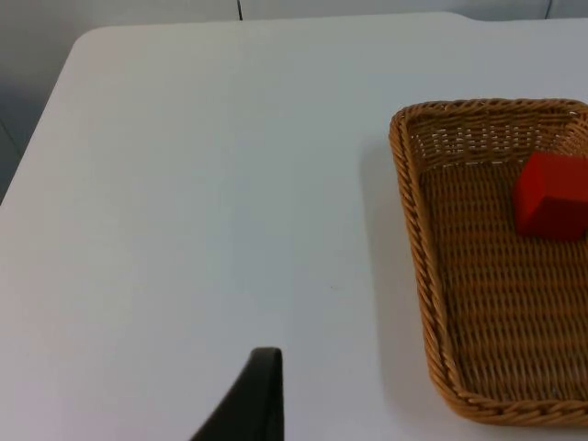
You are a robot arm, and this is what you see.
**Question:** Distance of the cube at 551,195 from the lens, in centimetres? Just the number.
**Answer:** 44.0

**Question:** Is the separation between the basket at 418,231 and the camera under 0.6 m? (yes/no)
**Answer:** Yes

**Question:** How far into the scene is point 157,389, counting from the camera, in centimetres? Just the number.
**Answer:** 42.4

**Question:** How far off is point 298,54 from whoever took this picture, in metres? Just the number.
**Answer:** 0.701

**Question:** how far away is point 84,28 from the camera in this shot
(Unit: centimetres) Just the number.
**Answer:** 76.1

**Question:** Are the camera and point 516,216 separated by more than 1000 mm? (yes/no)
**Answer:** No

